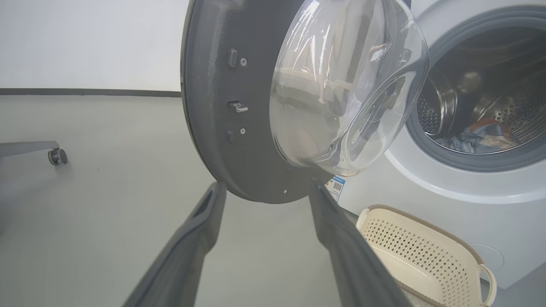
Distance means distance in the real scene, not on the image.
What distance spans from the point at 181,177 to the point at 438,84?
0.991 m

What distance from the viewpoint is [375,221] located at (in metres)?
0.591

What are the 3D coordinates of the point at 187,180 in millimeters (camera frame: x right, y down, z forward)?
(-326, 119, 789)

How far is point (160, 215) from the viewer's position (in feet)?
2.102

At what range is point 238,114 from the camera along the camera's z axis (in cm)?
22.5

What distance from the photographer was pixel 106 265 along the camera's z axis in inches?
19.31

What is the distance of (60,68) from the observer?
134.3cm

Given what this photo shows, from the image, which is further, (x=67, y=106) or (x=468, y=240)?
(x=67, y=106)

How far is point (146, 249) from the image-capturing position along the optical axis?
53.9 centimetres

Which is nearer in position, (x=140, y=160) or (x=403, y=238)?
(x=403, y=238)

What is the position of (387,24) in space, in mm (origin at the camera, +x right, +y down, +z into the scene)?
(144, -159, 255)

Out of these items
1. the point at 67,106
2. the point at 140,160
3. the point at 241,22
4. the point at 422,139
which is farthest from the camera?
the point at 67,106

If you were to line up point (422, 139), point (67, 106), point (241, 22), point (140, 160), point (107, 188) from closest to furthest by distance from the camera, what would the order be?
point (241, 22), point (422, 139), point (107, 188), point (140, 160), point (67, 106)

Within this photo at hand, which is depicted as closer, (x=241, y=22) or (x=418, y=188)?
(x=241, y=22)

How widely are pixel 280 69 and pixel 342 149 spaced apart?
12.5 cm

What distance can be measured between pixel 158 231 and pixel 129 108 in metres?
1.092

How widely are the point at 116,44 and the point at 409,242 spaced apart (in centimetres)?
190.9

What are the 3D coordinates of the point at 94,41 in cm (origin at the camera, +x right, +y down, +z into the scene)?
(-119.4, -72.4, 131.2)

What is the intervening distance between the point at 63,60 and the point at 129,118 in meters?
0.722

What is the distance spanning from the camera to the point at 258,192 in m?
0.315

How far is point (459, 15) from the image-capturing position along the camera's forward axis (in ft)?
1.254

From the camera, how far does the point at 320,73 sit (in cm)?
23.1

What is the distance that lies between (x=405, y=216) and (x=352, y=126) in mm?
454
